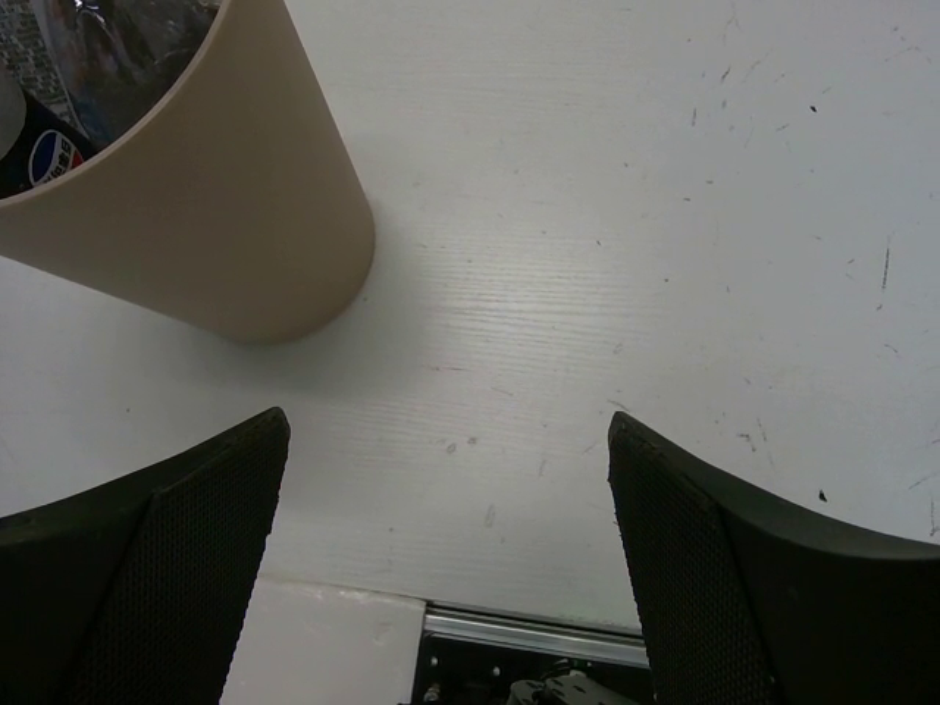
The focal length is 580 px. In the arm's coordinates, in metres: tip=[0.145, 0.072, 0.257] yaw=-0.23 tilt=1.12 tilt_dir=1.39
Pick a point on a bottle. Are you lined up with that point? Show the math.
Bottle: pixel (40, 147)
Spot straight below the gripper: (499, 467)
Error right in the picture ≈ -0.157 m
Error up in the picture ≈ 0.106 m
Picture right, in the arm's axes = (cos(yaw), sin(yaw)) = (cos(-0.23), sin(-0.23)) = (0.974, -0.228)
Picture up, in the arm's axes = (-sin(yaw), cos(yaw)) = (0.228, 0.974)
Move = error right × picture right + error up × picture up = -0.157 × (0.974, -0.228) + 0.106 × (0.228, 0.974) = (-0.129, 0.139) m
Goal = tip + move = (0.145, 0.072) + (-0.129, 0.139) = (0.016, 0.211) m
Distance to move = √((-0.129)² + 0.139²) = 0.190 m
Lined up (within 0.02 m)? 0.190 ≥ 0.02, so no
